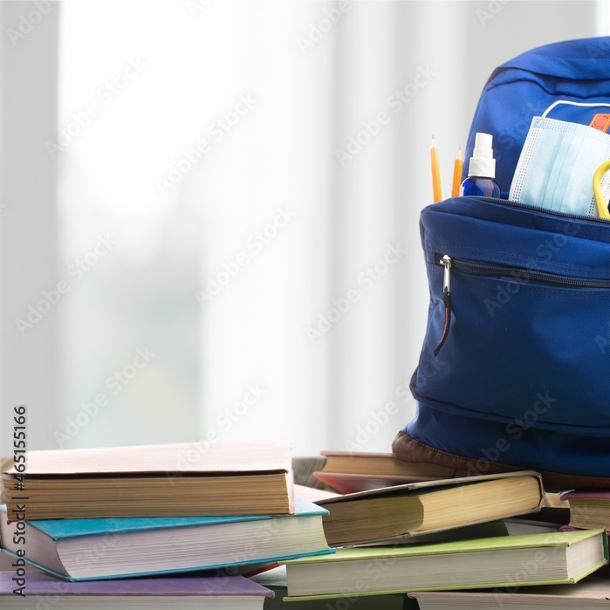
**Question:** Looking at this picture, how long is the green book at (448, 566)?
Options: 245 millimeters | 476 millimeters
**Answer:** 245 millimeters

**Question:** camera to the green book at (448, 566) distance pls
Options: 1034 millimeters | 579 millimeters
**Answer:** 1034 millimeters

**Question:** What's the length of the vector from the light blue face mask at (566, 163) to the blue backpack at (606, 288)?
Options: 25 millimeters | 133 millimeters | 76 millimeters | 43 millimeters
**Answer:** 133 millimeters

